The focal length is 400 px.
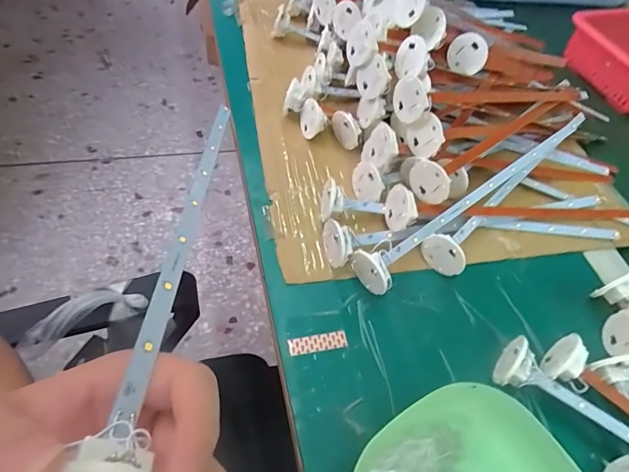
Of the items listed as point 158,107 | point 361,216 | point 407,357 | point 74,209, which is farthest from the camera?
point 158,107

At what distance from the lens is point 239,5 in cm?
53.8

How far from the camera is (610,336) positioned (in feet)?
1.07

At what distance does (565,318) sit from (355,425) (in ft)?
0.69

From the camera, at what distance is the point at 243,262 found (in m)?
1.20

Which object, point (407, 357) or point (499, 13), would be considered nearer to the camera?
point (407, 357)

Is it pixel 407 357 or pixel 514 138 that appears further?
pixel 514 138

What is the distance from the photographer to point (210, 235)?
4.107 ft

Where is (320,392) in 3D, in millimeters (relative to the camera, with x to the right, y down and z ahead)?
(4, 110, 282)

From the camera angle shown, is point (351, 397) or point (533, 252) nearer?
point (351, 397)

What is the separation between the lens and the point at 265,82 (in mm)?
470

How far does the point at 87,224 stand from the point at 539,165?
1.24 metres

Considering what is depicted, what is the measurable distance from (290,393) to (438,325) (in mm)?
130

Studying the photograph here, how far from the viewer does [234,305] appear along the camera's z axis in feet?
3.65

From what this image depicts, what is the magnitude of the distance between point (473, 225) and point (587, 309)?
122 mm

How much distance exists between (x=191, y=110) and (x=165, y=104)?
10.9 centimetres

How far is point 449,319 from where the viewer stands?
32.6 centimetres

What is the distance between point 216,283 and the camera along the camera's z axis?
1.15 m

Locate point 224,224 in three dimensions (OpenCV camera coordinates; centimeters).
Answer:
(-29.0, -3.6, 128.4)

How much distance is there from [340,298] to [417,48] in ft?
0.78

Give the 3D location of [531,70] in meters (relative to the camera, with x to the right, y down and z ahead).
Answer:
(0.286, -0.219, 0.529)

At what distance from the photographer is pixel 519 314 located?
1.116ft

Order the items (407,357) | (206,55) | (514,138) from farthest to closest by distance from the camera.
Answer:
(206,55)
(514,138)
(407,357)
